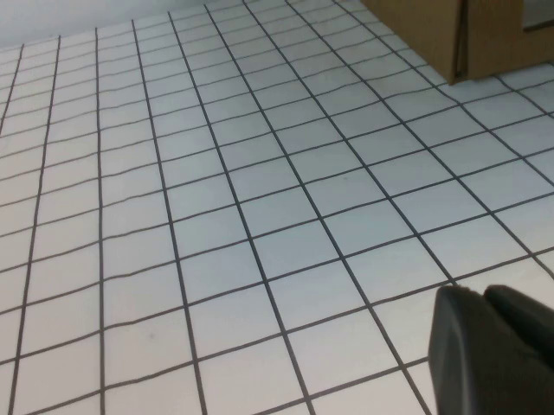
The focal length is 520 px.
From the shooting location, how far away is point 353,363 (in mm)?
259

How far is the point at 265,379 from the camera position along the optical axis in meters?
0.259

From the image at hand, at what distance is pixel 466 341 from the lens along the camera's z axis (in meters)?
0.094

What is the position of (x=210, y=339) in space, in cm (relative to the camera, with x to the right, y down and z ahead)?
(-3.7, 6.8, 28.2)

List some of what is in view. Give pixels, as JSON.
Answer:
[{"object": "box", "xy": [467, 39]}]

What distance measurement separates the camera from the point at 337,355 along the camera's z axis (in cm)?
26.4

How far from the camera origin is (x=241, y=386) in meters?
0.258

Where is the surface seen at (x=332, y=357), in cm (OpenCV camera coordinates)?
(2.7, 7.2, 26.3)

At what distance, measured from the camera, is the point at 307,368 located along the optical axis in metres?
0.261

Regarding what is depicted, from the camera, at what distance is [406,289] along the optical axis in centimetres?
29.2

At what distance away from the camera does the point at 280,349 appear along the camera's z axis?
0.270 meters
